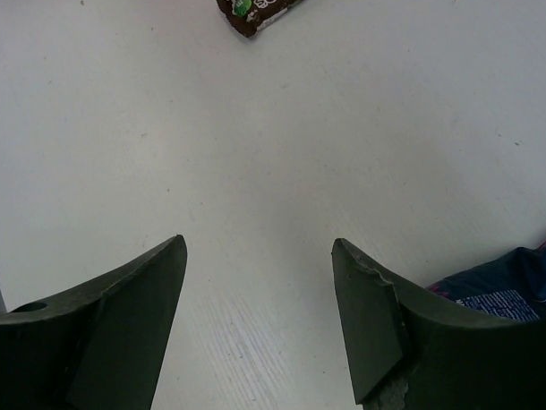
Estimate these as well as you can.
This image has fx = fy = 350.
The direct distance between point (480, 158) and the dark blue snack bag at (510, 287) works out to 11.9 centimeters.
The depth of the dark blue snack bag at (510, 287) is 22.3 centimeters.
Weighing point (372, 233) against point (80, 0) for camera distance, the nearer is point (372, 233).
Checking point (199, 156) against point (236, 388), the one with less depth is point (236, 388).
The segment joining point (345, 137) and point (80, 0) has a length of 36.1 centimeters.
The Euclidean distance from point (199, 156) to point (236, 388) measures 21.2 centimeters.
